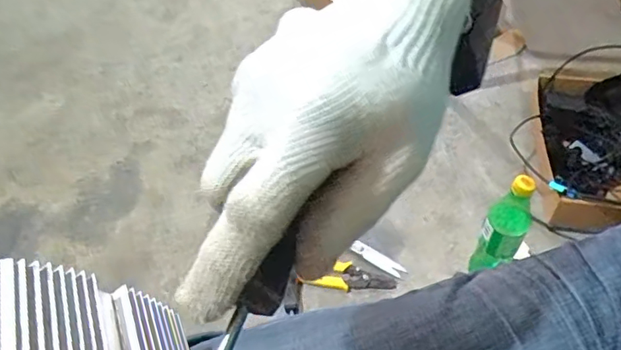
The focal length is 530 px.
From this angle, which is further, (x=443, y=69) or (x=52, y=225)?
(x=52, y=225)

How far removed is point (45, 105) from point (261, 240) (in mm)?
1065

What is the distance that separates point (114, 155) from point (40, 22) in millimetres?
393

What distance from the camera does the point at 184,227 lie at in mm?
960

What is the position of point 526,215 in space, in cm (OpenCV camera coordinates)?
(32.7, 6.2, 80.2)

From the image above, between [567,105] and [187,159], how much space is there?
0.795 metres

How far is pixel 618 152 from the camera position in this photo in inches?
40.40

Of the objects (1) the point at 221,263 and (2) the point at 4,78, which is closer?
(1) the point at 221,263

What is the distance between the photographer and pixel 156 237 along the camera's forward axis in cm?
93.6

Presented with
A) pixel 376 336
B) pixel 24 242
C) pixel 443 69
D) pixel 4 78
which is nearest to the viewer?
pixel 443 69

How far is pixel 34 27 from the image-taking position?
117.5 centimetres

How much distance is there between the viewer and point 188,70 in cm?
115.1

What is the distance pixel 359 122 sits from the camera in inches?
8.10

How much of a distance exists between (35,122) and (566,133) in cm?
108.8

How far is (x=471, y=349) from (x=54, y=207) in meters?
0.863

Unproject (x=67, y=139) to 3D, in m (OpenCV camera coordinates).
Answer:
(-0.486, -0.071, 1.050)

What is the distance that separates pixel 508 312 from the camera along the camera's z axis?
322mm

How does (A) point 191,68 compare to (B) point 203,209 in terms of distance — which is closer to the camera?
(B) point 203,209

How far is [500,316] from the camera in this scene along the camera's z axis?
320 millimetres

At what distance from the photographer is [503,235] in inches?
30.66

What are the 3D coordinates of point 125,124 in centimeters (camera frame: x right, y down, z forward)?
(-37.7, -10.3, 107.1)

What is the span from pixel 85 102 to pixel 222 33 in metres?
0.342

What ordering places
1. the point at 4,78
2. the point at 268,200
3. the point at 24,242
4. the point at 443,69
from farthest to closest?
1. the point at 4,78
2. the point at 24,242
3. the point at 443,69
4. the point at 268,200
